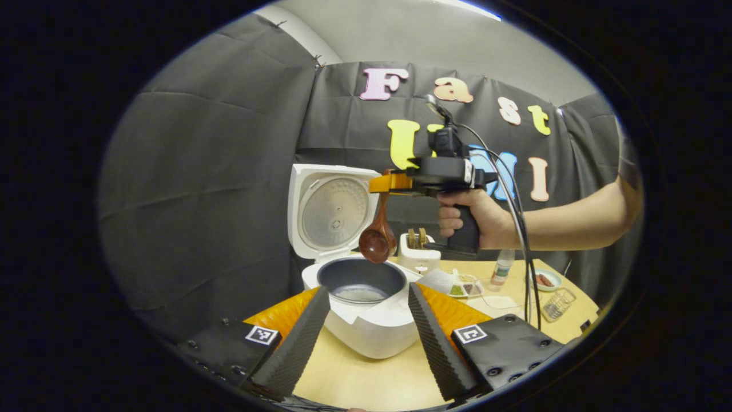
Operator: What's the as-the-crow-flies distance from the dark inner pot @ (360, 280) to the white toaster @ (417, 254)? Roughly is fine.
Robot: About 202 mm
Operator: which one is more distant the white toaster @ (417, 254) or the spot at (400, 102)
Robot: The spot at (400, 102)
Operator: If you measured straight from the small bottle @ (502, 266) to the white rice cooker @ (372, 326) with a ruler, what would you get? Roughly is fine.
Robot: About 560 mm
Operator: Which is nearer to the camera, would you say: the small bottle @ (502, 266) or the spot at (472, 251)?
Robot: The spot at (472, 251)
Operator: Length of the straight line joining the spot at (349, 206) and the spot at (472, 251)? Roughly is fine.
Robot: About 337 mm
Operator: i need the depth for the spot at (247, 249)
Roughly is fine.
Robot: About 702 mm
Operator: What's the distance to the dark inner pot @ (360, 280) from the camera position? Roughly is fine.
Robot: About 507 mm
